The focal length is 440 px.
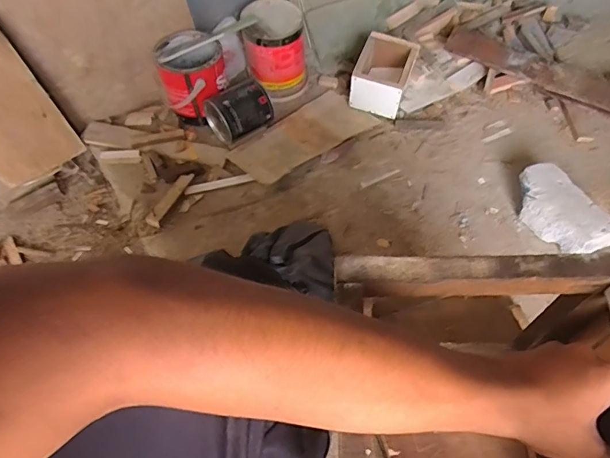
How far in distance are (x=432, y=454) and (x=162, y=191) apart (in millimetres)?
742

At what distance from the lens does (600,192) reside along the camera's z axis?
36.94 inches

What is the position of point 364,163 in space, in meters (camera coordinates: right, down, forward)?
(0.138, -0.151, 1.017)

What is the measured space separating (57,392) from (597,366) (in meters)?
0.33

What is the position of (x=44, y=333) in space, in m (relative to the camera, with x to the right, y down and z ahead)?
(-0.096, 0.039, 0.172)

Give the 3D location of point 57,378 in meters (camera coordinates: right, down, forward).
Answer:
(-0.091, 0.055, 0.170)

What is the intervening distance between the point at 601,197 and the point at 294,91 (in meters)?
0.78

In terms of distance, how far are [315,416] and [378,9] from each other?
1.26 m

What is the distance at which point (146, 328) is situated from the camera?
7.48 inches

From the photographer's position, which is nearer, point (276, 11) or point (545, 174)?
point (545, 174)

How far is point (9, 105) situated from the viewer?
3.085ft

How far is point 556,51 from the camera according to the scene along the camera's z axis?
1225 millimetres

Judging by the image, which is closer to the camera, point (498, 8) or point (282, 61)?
point (282, 61)

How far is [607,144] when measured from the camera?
1032mm

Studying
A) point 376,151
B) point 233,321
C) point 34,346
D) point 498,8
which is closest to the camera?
point 34,346

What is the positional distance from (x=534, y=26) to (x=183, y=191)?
44.12 inches

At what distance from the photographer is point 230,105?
3.254ft

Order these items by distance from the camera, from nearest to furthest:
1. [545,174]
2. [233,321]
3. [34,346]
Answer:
[34,346] < [233,321] < [545,174]

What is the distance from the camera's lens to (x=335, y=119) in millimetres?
1078

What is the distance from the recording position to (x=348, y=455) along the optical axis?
0.881 feet

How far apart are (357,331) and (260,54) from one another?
3.212 feet

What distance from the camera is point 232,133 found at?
1.01m
